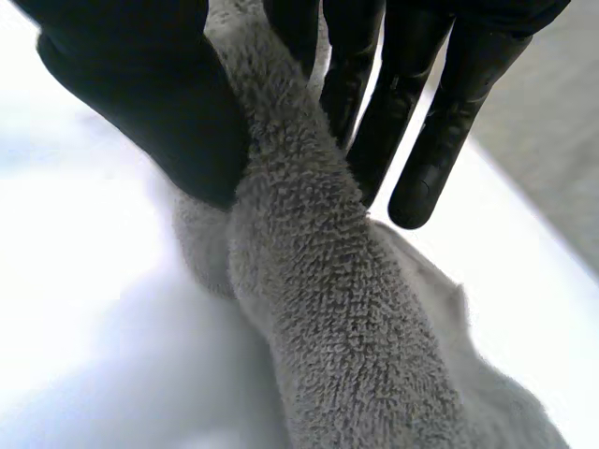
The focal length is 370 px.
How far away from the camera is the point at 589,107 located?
576 mm

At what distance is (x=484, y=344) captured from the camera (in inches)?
14.25

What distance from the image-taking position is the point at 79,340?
0.220 meters

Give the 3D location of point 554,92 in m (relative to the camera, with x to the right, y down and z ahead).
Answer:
(0.432, -0.216, 0.610)

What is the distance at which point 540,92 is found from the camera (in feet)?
2.053

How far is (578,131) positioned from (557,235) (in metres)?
0.172

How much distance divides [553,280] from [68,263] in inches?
22.77

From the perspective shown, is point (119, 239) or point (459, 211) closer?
point (119, 239)

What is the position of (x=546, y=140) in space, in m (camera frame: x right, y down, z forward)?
(0.427, -0.138, 0.623)

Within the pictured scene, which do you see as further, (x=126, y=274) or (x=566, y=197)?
(x=566, y=197)

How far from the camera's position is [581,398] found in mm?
371

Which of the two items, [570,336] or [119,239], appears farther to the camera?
[570,336]

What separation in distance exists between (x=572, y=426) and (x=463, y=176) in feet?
1.183

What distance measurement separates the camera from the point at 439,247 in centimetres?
41.8

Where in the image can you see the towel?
(319, 310)

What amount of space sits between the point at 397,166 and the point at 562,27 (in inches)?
16.13

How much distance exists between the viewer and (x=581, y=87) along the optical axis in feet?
1.910

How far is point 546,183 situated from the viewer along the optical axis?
2.056 ft
